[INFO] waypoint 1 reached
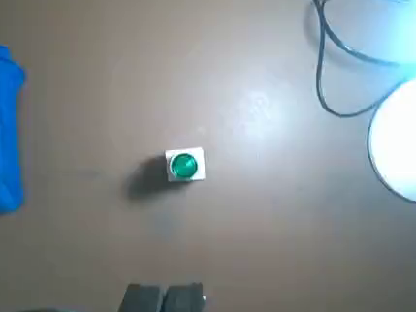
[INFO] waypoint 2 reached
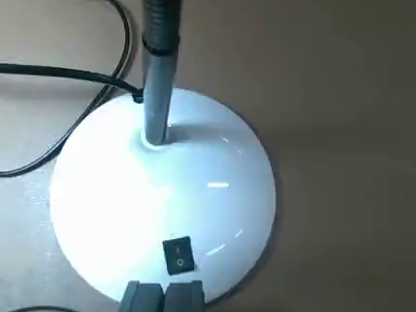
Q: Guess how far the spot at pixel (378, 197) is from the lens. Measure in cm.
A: 25.8 cm
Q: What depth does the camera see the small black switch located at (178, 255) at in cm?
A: 20.6 cm
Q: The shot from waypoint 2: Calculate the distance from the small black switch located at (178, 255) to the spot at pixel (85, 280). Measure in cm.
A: 6.0 cm
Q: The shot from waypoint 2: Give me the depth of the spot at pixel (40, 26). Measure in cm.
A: 25.2 cm
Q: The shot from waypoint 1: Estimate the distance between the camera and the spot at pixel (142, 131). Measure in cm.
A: 40.7 cm
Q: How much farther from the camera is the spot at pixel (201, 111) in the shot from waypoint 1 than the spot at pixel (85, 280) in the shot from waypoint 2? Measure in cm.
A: 19.6 cm
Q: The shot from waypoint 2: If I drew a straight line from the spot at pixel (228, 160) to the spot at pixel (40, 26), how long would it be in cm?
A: 15.5 cm
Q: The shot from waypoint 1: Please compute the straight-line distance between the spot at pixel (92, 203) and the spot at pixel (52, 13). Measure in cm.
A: 20.7 cm
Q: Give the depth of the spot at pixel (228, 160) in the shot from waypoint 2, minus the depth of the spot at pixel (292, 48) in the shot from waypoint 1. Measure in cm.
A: -17.8 cm
